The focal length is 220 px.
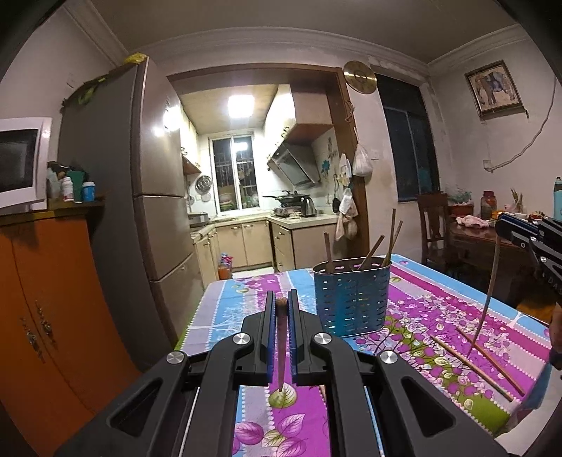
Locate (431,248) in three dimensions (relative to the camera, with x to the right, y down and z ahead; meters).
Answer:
(1.518, 0.090, 1.781)

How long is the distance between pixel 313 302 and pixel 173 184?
961 mm

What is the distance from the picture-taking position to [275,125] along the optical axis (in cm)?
245.3

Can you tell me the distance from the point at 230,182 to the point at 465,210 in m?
3.46

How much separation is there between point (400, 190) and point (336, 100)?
1.01 meters

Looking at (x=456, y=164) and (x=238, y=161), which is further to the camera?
(x=238, y=161)

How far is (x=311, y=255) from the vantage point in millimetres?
1907

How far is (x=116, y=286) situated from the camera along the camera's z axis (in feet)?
2.46

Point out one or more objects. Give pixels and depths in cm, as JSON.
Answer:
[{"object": "blue holder", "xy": [352, 296], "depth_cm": 37.1}, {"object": "counter", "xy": [318, 221], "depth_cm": 186.8}]

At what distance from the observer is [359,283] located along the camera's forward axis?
1.200 feet

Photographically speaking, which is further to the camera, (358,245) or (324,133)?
(324,133)

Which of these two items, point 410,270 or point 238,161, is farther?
point 238,161

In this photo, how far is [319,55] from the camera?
1360 millimetres

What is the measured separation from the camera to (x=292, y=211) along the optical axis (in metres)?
2.38

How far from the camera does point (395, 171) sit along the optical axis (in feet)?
5.64

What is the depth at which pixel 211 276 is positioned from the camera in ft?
7.21

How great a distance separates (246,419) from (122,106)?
1.15 m

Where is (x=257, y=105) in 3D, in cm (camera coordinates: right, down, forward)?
(-31.2, -182.4, 255.3)
